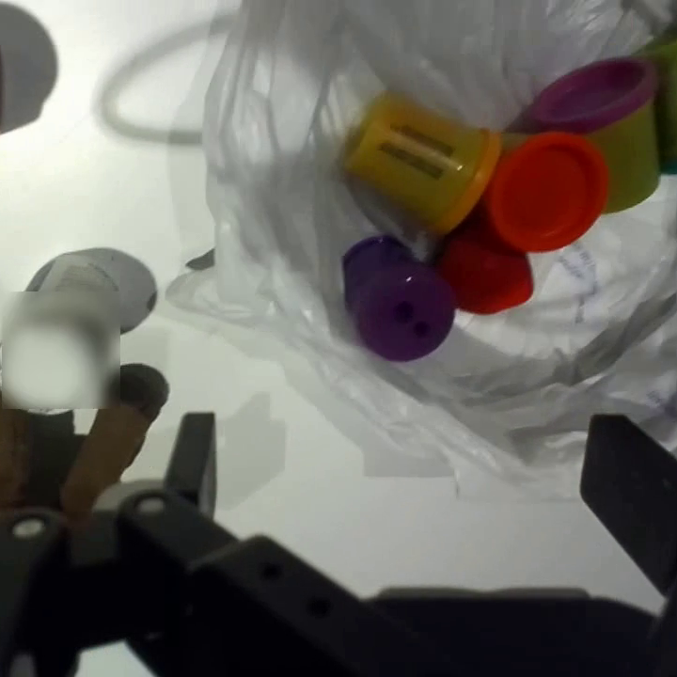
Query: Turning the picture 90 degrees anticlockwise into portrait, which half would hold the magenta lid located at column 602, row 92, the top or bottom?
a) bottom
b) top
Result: b) top
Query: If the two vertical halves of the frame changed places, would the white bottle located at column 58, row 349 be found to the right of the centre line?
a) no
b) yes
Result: b) yes
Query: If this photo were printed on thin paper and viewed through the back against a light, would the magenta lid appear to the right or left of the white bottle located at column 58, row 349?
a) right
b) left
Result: b) left
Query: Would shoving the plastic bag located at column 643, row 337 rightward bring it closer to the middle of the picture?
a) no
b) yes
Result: a) no
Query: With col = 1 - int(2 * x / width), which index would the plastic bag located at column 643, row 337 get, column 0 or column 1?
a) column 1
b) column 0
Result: b) column 0
